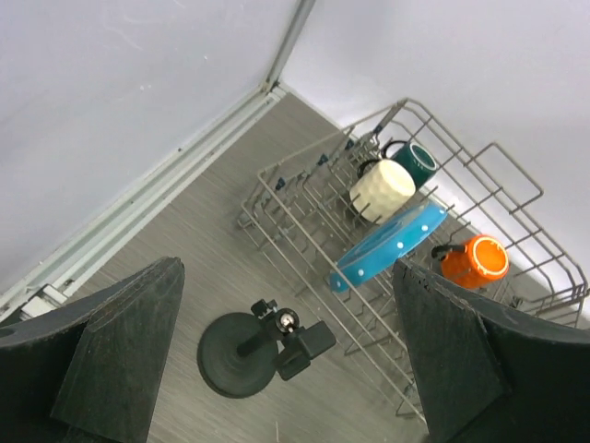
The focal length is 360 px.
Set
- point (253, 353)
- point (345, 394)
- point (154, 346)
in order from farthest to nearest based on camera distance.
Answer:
point (345, 394)
point (253, 353)
point (154, 346)

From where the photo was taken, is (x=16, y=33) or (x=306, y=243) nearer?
(x=16, y=33)

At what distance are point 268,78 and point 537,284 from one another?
2.648 ft

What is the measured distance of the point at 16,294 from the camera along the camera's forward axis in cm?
45.2

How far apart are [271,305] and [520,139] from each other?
0.63m

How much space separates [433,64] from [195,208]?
1.732 feet

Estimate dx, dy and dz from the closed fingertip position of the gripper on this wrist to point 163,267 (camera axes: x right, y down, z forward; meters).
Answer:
(-0.044, -0.002, -0.019)

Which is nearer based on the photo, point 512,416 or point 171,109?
point 512,416

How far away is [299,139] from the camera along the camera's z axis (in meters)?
0.76

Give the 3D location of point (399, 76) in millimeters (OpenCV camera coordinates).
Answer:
(214, -304, 743)

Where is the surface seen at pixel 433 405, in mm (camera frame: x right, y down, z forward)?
(42, 55, 109)

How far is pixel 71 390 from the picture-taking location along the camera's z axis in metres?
0.07

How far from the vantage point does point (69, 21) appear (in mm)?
293

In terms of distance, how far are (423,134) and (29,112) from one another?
69.6 centimetres

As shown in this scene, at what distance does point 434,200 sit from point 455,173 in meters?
0.08

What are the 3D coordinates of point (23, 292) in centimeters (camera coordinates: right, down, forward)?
(-34.6, 8.7, 45.4)

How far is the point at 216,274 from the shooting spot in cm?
54.3

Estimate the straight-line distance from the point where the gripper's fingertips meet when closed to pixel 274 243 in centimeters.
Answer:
41.7

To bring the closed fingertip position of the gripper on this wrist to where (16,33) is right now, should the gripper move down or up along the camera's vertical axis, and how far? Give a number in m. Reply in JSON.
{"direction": "up", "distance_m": 0.157}

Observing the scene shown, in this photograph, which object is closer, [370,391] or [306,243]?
[370,391]

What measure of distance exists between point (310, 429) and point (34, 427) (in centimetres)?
48.9

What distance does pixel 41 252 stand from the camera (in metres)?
0.49

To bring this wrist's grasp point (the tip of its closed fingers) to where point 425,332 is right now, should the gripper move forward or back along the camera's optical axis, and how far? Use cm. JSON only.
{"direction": "back", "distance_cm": 3.4}

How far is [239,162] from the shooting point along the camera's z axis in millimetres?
667

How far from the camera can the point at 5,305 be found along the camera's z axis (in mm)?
441

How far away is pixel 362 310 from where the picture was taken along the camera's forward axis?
2.008ft

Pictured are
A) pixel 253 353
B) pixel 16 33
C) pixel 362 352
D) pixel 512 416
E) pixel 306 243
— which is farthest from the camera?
pixel 306 243
